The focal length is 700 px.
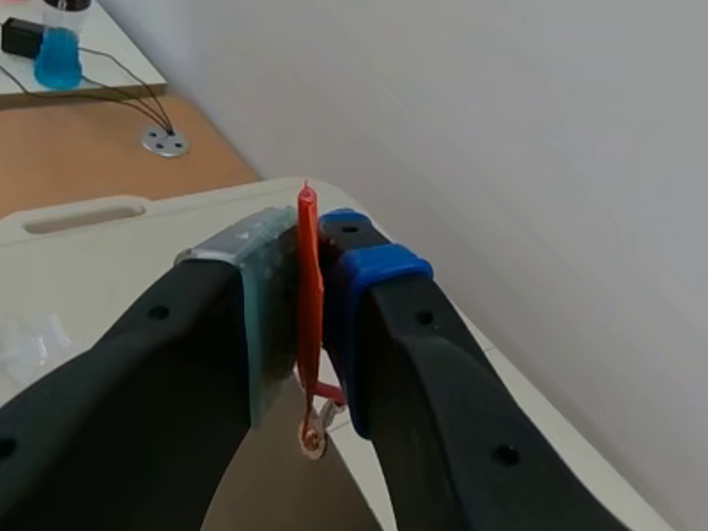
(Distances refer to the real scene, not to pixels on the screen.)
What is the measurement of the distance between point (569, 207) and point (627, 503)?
11.35 inches

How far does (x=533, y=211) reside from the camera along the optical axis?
735mm

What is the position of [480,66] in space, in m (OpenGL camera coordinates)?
(0.138, 0.217, -0.739)

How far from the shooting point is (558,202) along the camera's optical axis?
71.0cm

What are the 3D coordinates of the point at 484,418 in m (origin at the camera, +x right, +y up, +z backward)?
(0.013, -0.016, -0.072)

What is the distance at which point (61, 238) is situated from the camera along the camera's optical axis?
0.566 m

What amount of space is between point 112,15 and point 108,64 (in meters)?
0.212

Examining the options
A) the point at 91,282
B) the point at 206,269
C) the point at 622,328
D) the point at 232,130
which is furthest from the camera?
the point at 232,130

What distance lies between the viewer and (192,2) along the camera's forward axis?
3.615 feet

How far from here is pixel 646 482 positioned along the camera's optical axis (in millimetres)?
709

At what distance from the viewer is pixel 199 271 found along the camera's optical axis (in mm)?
101

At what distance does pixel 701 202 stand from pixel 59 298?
0.542m

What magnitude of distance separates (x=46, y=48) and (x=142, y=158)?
231mm

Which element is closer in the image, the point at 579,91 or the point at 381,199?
the point at 579,91

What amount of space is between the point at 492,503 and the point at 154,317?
51 millimetres

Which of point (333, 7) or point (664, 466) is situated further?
point (333, 7)

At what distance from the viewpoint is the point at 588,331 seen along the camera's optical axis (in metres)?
0.720

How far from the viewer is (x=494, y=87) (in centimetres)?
73.2

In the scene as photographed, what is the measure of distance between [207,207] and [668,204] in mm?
428

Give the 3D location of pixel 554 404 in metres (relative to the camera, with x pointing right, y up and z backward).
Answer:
(0.223, -0.154, -0.772)

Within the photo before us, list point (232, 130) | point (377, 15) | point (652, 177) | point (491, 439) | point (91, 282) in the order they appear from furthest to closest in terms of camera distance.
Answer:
point (232, 130) > point (377, 15) > point (652, 177) > point (91, 282) > point (491, 439)

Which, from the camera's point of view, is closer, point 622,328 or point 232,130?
point 622,328

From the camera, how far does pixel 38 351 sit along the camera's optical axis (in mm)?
405
